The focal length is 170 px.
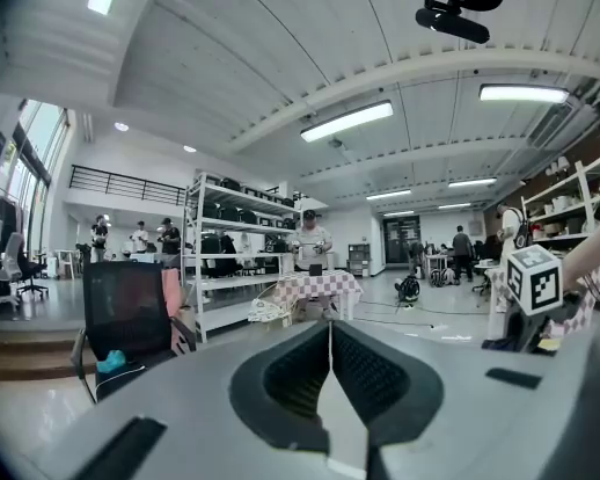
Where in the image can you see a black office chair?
(129, 312)

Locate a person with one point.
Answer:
(309, 240)

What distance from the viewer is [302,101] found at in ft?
5.644

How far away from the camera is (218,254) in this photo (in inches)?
82.17

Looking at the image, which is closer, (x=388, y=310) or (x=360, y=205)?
(x=388, y=310)

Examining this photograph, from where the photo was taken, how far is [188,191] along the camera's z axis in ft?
7.685

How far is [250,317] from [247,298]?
1688 millimetres

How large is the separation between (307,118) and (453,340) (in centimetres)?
332.9

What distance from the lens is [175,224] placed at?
683.8 centimetres

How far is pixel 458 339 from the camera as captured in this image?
128.8 centimetres

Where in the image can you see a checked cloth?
(314, 282)

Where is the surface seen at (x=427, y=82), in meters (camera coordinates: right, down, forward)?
(1.390, -1.814, 1.232)

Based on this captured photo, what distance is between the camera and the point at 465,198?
3992 millimetres

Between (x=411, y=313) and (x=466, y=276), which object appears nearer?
(x=411, y=313)

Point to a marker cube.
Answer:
[534, 277]

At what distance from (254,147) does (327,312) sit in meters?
3.043

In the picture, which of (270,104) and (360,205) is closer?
(270,104)

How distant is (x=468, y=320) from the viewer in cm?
156.7

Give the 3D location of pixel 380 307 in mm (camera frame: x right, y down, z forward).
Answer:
(1365, 1200, 2732)

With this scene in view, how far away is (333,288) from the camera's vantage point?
6.027 feet

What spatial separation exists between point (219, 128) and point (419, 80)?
2.810 meters
